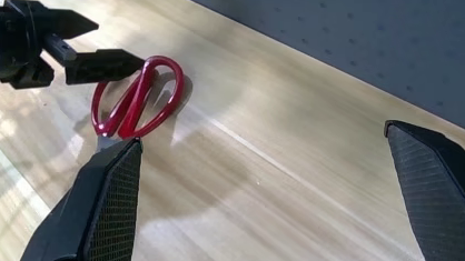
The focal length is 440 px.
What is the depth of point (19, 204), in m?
0.337
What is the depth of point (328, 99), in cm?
33.6
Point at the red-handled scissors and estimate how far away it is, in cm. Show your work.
Position in the image: (125, 118)
Edges: (94, 124), (182, 77)
Span in the image = sqrt((182 - 94)^2 + (124 - 77)^2) = 100 px
True span ≈ 8.3 cm
Distance from the camera = focal length * true span / span in the image = 440 * 8.3 / 100 = 36.5 cm
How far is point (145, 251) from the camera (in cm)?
29.4
